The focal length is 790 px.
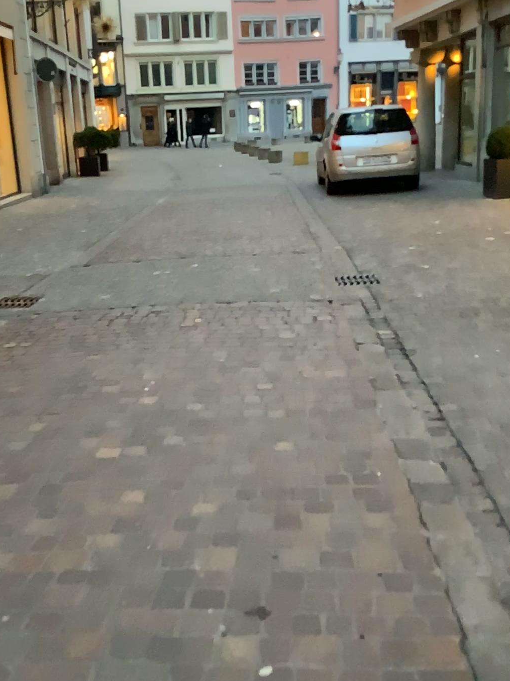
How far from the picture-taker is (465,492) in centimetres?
288

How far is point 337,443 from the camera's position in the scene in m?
3.35

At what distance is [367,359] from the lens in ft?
14.7

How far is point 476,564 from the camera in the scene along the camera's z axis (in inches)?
95.5

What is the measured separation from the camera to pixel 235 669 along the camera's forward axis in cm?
198

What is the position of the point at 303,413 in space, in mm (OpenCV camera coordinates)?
(223, 336, 3709)

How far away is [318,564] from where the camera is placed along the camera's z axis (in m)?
2.44

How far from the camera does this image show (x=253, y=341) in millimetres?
4890

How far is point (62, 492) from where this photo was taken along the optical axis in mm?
2970

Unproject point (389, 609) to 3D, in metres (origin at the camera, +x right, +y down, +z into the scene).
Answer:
(0.37, 0.73, 2.21)

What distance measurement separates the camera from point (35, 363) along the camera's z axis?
15.2 ft

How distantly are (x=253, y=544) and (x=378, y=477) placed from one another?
668 mm

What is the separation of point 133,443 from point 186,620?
1.33 m

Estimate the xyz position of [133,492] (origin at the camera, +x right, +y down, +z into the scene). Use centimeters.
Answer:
(-45, 56, 296)
